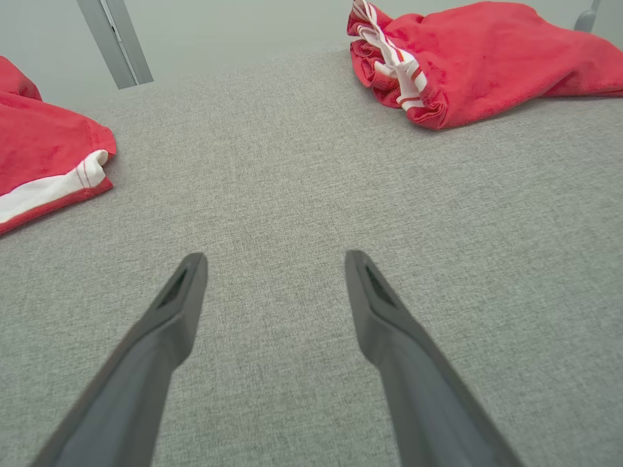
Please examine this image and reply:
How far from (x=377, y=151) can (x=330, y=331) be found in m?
0.130

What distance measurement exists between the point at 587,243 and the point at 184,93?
1.113 feet

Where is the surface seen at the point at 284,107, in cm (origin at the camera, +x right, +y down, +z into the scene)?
(-2.3, -10.6, 28.9)

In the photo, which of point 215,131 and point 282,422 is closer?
point 282,422

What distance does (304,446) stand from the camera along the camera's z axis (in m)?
0.136

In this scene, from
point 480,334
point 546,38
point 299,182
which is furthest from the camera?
point 546,38

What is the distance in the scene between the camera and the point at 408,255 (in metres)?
0.184

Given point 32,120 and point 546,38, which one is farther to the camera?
point 546,38

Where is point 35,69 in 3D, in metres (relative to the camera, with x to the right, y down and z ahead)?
(-0.537, -0.324, 0.594)

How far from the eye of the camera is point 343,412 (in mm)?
142

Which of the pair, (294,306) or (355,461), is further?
(294,306)

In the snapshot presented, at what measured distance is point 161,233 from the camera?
0.197 metres

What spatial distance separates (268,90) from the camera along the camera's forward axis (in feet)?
1.033

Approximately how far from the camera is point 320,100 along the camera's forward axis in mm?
293

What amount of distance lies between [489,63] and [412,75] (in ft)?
0.256

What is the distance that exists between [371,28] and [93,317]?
32.5cm

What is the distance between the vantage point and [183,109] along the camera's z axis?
1.000 ft

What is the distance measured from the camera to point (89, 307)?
6.55 inches

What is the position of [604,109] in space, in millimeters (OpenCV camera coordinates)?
(207, -88, 265)

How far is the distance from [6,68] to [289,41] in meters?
0.527

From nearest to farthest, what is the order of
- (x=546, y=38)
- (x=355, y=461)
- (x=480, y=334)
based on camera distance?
(x=355, y=461) < (x=480, y=334) < (x=546, y=38)

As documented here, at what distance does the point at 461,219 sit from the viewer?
0.197m

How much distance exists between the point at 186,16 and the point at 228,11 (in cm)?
7.9
